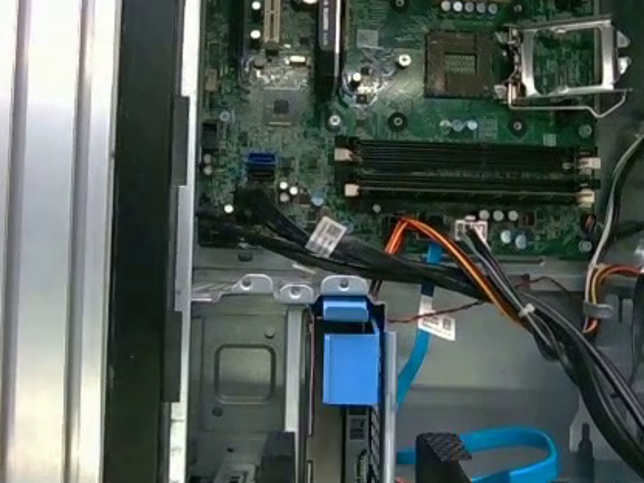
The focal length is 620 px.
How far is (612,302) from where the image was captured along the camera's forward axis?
0.351 m

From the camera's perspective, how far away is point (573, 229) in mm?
380

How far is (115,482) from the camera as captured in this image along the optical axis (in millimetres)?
208

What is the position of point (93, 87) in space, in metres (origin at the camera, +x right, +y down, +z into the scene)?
(-0.145, -0.098, 0.385)

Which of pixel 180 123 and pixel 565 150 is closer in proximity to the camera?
pixel 180 123

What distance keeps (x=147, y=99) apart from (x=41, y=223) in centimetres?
20.9

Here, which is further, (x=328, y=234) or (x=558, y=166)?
(x=558, y=166)

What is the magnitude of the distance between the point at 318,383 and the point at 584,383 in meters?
0.138

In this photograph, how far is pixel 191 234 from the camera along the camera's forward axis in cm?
21.8

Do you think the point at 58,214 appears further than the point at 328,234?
Yes

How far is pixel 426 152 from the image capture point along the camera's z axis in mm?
369

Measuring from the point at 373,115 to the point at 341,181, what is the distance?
0.162 feet

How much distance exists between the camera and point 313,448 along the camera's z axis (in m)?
0.234

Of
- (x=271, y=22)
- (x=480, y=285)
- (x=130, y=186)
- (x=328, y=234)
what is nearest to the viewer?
(x=130, y=186)

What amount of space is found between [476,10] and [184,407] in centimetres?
29.5

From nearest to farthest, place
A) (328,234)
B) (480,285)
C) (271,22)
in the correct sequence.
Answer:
(328,234) < (480,285) < (271,22)

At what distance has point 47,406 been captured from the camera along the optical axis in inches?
14.90

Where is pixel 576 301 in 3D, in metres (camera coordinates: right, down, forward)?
(0.158, 0.037, 0.381)

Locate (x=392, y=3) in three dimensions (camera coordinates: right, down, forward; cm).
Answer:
(4.4, -14.7, 37.6)

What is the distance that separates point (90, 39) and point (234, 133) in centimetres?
11.6

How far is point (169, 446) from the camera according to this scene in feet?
0.707

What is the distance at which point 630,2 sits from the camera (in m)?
0.354

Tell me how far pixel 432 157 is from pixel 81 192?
219 mm
